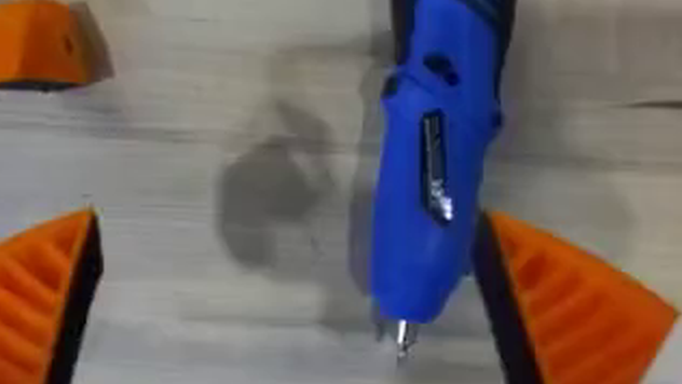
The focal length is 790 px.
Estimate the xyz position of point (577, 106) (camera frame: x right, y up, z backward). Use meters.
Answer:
(0.112, 0.041, -0.385)

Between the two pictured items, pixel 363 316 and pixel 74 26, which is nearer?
pixel 74 26

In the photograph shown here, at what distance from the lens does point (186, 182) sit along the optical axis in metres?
0.387

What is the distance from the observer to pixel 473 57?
0.344 metres

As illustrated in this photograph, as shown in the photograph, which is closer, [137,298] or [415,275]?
[415,275]

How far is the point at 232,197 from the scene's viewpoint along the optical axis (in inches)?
15.28

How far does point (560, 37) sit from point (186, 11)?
17.8cm

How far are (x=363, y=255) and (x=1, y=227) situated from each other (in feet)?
0.601

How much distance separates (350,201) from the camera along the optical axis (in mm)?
389

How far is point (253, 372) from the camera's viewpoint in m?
0.399

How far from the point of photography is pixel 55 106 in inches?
15.02

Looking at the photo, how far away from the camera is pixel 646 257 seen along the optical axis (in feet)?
1.294

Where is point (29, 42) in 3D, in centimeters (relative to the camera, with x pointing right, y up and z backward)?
(-12.4, 6.0, -30.7)

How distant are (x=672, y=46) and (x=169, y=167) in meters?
0.246

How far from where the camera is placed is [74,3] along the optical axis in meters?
0.376

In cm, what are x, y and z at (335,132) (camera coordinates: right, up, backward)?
(-0.3, 2.9, -38.5)

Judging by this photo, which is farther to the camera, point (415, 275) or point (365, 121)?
point (365, 121)

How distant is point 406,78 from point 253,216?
0.104 metres

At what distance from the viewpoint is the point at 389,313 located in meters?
0.361

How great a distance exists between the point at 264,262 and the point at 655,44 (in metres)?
0.213

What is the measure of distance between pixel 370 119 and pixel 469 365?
0.133m
